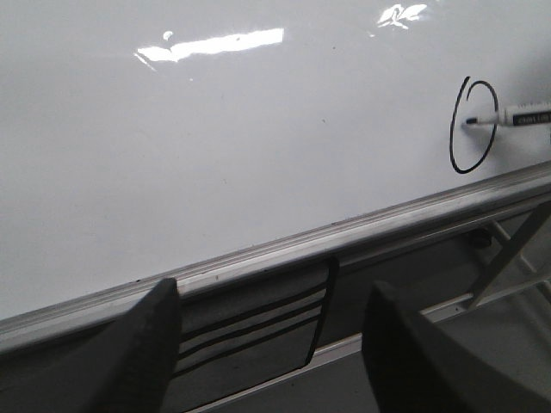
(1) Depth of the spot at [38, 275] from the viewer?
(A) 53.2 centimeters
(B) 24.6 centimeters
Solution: (B) 24.6 centimeters
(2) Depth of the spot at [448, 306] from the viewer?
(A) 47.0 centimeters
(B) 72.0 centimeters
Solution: (B) 72.0 centimeters
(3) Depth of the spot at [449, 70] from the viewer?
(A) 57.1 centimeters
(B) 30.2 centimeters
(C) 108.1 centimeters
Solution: (B) 30.2 centimeters
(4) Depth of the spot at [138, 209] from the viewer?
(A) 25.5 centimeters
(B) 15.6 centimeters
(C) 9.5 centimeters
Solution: (A) 25.5 centimeters
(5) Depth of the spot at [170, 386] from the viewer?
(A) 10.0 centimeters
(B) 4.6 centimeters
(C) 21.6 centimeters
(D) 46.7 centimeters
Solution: (D) 46.7 centimeters
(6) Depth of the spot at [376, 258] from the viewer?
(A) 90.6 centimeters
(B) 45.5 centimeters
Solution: (B) 45.5 centimeters
